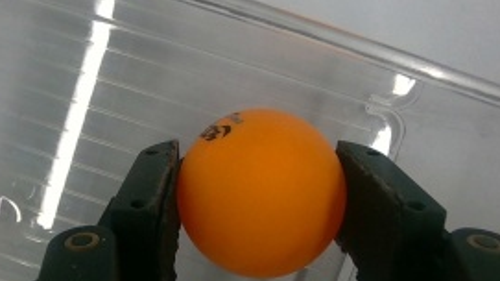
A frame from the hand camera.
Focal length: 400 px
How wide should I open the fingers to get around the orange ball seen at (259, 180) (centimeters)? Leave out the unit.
3.6
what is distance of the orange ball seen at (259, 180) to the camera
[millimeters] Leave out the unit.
74
